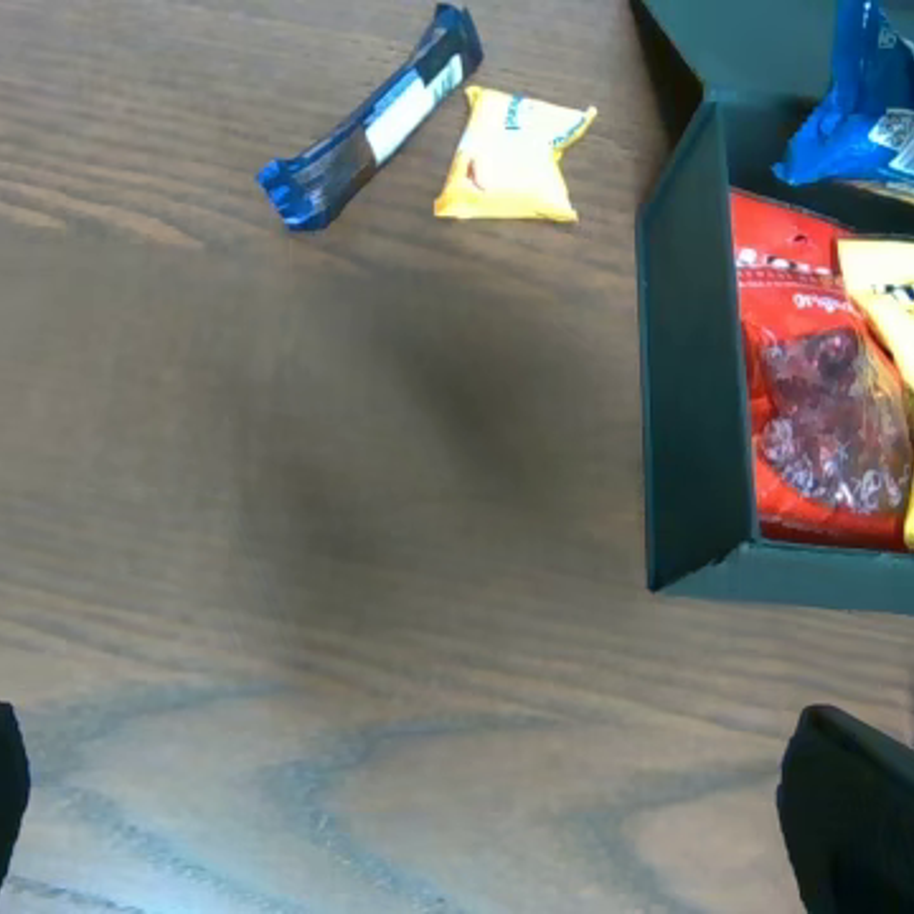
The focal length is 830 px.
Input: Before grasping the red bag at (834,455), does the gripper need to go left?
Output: no
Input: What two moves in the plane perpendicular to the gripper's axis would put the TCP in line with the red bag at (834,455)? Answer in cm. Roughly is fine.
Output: Shift 17 centimetres right and 6 centimetres down.
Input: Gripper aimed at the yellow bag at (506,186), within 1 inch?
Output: no
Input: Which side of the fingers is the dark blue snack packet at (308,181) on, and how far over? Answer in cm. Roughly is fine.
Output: Maybe 4 centimetres left.
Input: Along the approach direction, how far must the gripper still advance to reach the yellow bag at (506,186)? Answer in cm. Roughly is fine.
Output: That'd be 31 centimetres.
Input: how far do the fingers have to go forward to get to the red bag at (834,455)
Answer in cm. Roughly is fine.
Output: Approximately 21 centimetres.
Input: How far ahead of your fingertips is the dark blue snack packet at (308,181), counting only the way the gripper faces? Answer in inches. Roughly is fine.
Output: About 12 inches along the axis.
